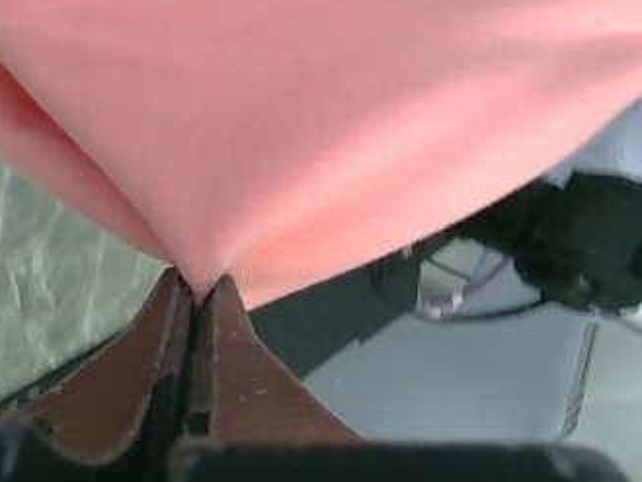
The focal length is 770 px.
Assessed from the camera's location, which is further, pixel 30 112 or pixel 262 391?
pixel 30 112

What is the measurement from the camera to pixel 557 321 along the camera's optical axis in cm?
87.4

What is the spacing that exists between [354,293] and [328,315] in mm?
25

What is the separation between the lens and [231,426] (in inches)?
3.04

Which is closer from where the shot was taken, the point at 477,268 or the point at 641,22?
the point at 641,22

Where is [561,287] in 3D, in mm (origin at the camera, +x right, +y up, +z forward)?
(149, -29, 500)

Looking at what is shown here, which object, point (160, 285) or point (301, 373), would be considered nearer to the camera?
point (160, 285)

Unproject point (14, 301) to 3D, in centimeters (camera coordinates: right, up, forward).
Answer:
(-13.9, -2.8, 33.5)

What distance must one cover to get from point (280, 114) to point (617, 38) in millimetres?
126

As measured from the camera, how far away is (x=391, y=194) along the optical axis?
188 millimetres

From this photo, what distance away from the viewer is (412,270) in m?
0.578

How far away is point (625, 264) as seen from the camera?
0.484 metres

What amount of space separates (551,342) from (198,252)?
807 millimetres

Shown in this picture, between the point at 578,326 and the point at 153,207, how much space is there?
871 millimetres

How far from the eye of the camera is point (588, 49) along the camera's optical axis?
0.237m

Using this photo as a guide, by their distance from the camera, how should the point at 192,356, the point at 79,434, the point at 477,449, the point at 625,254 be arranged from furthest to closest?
the point at 625,254, the point at 192,356, the point at 79,434, the point at 477,449

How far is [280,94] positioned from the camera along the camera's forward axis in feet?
0.601

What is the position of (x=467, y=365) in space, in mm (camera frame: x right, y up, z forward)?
(134, -115, 739)

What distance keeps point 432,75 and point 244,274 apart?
0.084 meters

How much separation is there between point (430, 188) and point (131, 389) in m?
0.126

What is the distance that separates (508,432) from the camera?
0.903m

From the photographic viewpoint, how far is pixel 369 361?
0.595 metres

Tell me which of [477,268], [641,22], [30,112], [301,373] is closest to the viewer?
[30,112]
